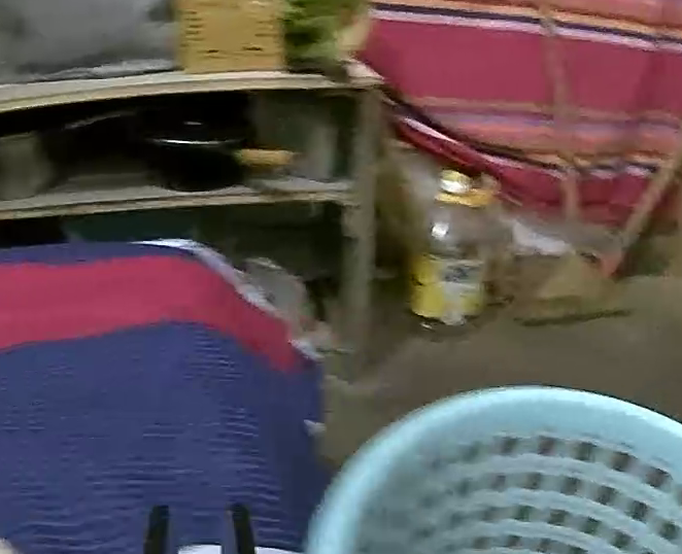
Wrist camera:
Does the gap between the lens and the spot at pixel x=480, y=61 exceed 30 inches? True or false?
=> True
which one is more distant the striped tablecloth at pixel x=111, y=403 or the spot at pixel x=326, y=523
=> The striped tablecloth at pixel x=111, y=403
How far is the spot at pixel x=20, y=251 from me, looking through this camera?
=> ~17.7 inches
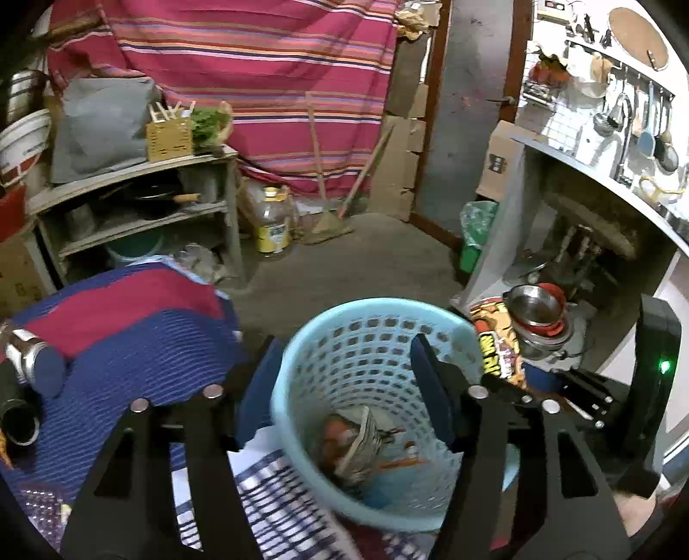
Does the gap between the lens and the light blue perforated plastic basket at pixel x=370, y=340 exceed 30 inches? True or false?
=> False
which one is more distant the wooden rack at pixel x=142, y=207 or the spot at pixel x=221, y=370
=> The wooden rack at pixel x=142, y=207
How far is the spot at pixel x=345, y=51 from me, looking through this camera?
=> ~41.9 inches
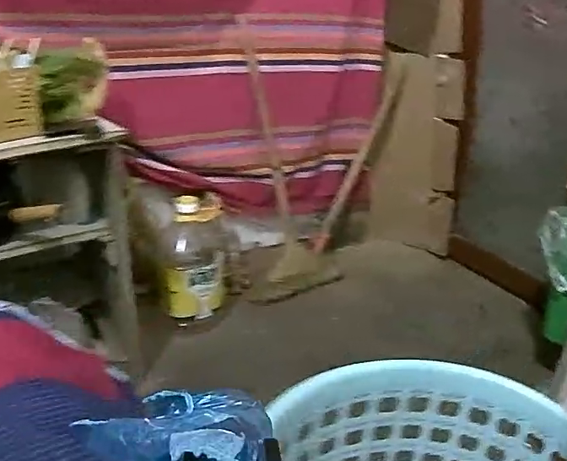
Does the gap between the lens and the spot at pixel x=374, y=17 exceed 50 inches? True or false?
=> True
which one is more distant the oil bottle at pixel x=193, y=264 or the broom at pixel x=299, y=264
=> The broom
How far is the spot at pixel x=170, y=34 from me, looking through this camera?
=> ~51.4 inches
